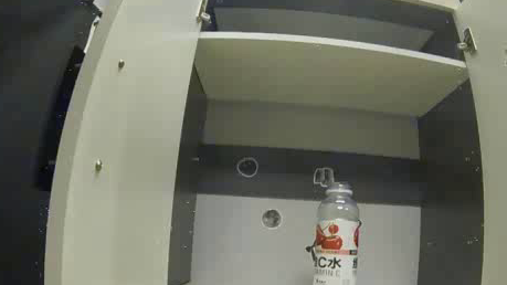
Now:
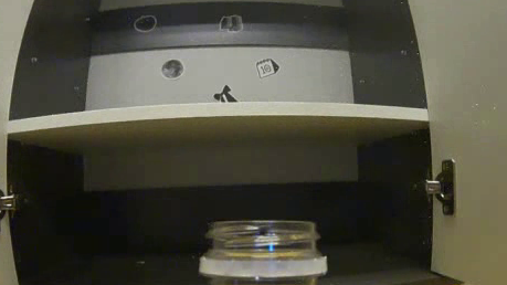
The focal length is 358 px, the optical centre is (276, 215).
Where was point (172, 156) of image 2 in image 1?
out of view
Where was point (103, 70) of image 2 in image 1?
[208, 211]
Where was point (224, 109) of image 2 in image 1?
out of view
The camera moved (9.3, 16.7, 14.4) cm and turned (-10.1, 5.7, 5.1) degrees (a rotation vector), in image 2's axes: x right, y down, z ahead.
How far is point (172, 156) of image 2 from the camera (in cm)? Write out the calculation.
Match in image 1: out of view, so can't triangulate
Depth ≈ 54.9 cm
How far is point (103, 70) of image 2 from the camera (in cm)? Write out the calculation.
Match in image 1: (208, 211)
Lens distortion: too large to triangulate
Depth ≈ 52.2 cm
